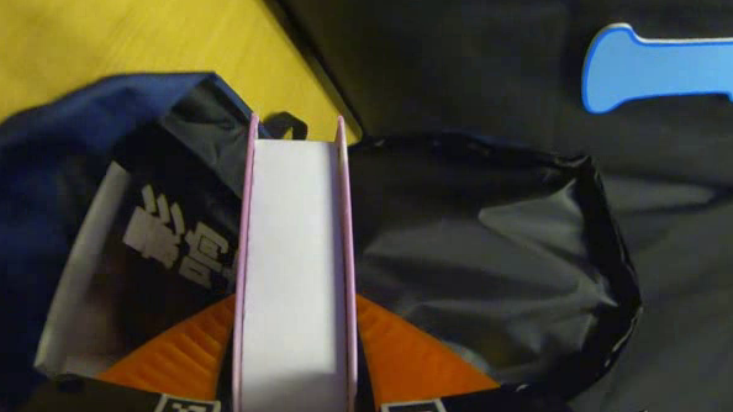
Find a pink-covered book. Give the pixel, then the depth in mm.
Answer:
(294, 274), 122 mm

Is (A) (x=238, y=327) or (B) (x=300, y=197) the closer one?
(A) (x=238, y=327)

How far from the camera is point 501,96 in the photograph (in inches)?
15.52

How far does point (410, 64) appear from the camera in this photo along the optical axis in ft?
1.214

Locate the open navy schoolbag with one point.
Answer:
(32, 200)

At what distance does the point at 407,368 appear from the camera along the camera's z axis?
0.103m

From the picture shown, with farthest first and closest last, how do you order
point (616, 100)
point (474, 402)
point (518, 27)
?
point (616, 100) → point (518, 27) → point (474, 402)

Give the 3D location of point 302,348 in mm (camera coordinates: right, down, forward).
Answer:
(-17, 49, 110)

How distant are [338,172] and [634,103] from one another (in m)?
0.395

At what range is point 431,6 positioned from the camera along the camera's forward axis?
0.944 feet

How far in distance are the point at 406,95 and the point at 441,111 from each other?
0.048 m

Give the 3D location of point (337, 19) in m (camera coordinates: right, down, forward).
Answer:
(-0.022, -0.194, 0.325)

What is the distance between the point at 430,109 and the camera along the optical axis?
443 mm

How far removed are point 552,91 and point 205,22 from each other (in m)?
0.354

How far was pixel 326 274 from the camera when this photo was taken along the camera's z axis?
0.124 metres

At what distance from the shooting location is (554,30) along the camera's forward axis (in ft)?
0.928

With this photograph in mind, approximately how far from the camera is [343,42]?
1.176 feet

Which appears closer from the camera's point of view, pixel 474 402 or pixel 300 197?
pixel 474 402

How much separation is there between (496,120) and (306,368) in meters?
0.410
